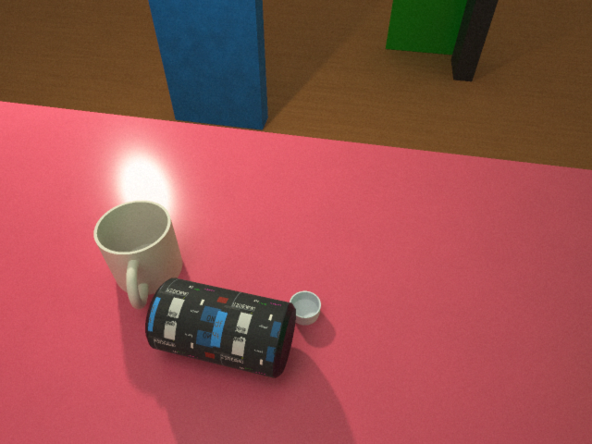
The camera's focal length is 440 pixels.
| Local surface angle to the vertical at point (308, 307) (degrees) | 90 |
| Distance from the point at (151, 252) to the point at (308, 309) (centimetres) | 16.5 |
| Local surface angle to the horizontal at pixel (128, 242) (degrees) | 89 |
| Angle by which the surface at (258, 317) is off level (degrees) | 4 |
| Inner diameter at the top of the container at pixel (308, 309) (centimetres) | 2.9 |
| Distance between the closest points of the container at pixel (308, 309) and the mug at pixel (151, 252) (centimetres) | 12.8 |
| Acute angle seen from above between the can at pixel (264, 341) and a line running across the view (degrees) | 14 |
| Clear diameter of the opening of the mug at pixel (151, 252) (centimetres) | 6.8 |
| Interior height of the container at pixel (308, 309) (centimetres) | 1.2 |
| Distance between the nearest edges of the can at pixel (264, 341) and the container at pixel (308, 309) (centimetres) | 0.8 |
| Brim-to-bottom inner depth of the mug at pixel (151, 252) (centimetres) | 6.5 |
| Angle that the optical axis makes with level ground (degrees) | 46 |
